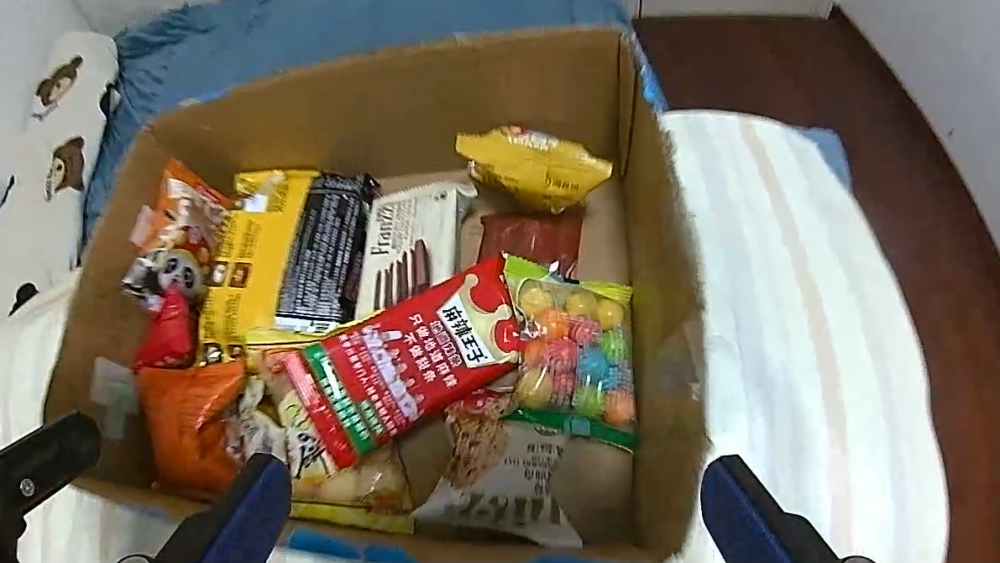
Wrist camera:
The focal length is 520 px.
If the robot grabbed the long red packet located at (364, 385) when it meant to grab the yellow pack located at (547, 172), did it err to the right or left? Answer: Left
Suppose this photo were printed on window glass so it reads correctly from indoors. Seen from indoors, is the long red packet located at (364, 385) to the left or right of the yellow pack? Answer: Left
